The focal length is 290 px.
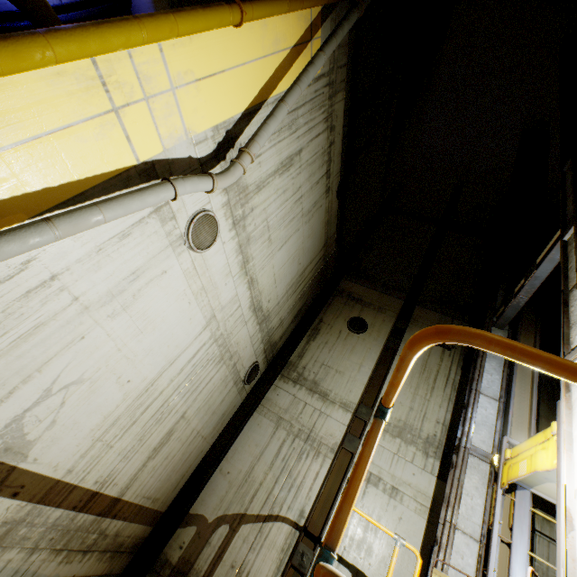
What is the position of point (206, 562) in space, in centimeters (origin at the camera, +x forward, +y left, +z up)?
(727, 205, -689)

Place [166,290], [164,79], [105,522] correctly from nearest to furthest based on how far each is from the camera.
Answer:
[164,79]
[166,290]
[105,522]

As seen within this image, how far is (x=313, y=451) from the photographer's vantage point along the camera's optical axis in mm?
8805

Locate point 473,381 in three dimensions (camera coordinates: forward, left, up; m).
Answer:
(7.33, -4.71, -2.37)

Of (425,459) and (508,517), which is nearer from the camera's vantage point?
(508,517)

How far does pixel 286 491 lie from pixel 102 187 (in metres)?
8.66

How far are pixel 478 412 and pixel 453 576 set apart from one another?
3.19 m

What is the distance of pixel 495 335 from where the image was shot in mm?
1196

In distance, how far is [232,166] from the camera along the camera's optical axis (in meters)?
4.79

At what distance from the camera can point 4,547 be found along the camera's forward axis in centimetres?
421

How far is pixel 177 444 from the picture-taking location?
7234 mm

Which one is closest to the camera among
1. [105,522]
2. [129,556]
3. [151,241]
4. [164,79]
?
[164,79]

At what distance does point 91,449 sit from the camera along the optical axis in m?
4.97

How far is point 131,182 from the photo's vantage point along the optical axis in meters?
3.97

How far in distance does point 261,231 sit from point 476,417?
22.2 ft

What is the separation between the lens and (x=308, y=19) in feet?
19.6

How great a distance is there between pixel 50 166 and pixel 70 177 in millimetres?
209

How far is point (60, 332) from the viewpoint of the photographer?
3852 mm

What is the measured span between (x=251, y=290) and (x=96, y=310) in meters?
4.00

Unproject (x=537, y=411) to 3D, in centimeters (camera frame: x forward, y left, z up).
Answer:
(914, -790, -390)

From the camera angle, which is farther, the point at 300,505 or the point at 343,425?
the point at 343,425

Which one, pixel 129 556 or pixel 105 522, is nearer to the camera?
pixel 105 522

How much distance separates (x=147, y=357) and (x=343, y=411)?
6707mm
